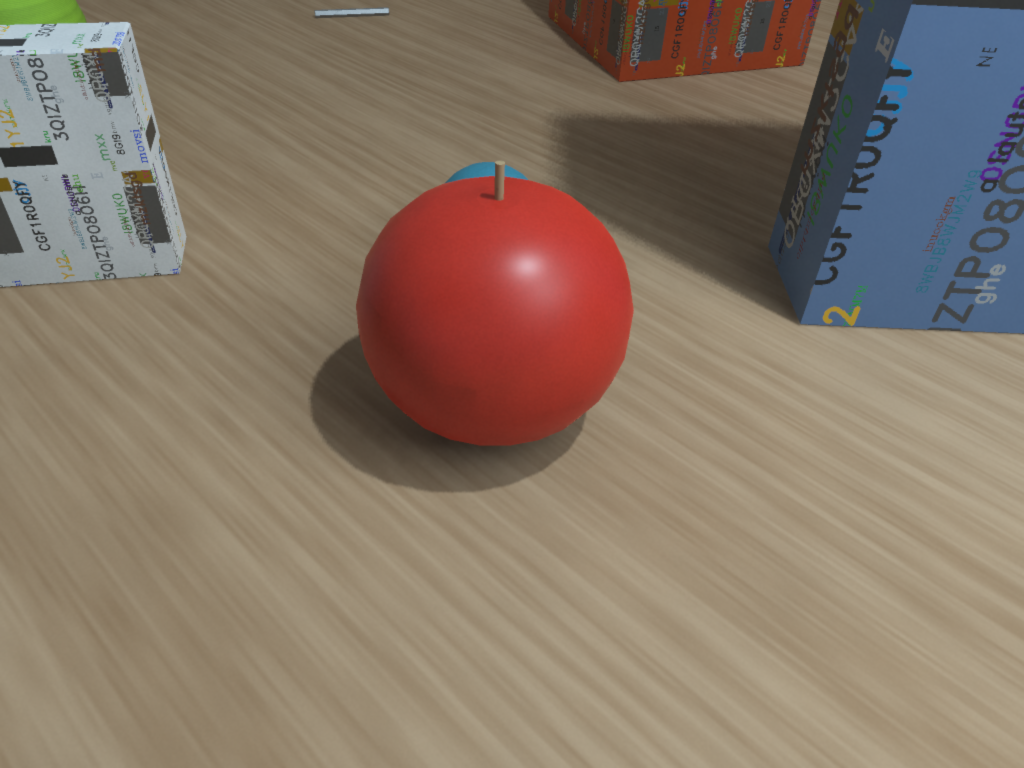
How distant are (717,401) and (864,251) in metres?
0.08

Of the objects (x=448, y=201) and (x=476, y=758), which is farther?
(x=448, y=201)

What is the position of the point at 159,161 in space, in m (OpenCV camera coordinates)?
(-0.129, -0.082, 0.295)

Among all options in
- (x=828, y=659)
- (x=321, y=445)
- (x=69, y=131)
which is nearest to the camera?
(x=828, y=659)

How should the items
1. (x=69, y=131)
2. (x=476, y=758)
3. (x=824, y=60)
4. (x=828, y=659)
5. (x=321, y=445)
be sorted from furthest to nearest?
1. (x=824, y=60)
2. (x=69, y=131)
3. (x=321, y=445)
4. (x=828, y=659)
5. (x=476, y=758)

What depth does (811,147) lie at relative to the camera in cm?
29.7

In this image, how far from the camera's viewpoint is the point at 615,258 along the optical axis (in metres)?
0.22

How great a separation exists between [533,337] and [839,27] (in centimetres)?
17.1

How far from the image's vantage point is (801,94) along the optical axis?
0.47 metres

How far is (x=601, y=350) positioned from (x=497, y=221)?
43 millimetres

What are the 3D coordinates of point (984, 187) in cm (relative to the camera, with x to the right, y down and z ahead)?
(15.4, -6.4, 26.3)

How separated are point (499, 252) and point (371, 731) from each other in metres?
0.12

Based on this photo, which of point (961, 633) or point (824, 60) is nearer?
point (961, 633)

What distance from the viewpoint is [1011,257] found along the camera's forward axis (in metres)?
0.28

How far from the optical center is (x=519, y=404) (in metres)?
0.21

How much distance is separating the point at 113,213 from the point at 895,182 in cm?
26.9

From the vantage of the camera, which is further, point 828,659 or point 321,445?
point 321,445

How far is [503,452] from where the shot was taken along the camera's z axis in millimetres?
246

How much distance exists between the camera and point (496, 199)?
0.697 feet

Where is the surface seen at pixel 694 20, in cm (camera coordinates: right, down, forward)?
(10.5, -21.0, 46.4)

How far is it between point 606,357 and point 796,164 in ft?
0.49

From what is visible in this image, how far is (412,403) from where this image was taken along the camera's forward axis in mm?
218

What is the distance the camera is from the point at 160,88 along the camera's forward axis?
17.39 inches
